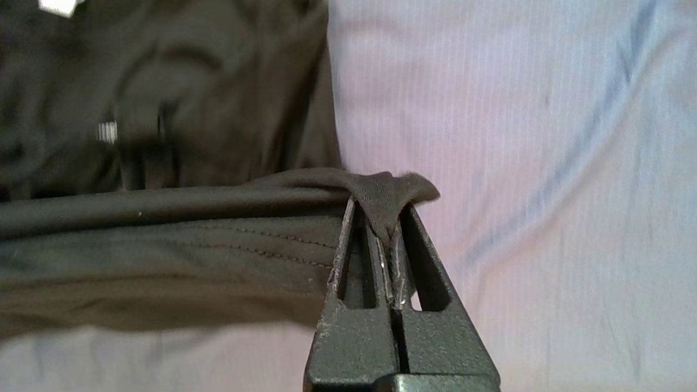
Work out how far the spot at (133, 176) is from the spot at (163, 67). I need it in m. Around 0.090m, point to point.
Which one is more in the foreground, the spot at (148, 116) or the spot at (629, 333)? Pretty sure it's the spot at (148, 116).
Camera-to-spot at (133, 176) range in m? 0.282m.
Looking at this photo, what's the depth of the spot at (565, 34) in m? It's roughly 0.285m from the lens.
